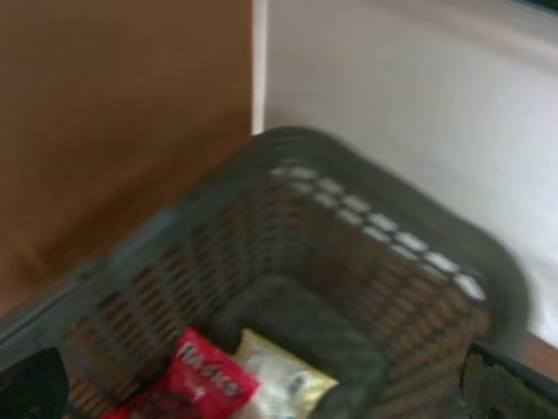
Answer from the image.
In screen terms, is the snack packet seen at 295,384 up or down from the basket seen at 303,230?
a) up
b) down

b

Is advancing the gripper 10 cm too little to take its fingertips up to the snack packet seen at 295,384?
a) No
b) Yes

b

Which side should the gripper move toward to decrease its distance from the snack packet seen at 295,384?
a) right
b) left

a

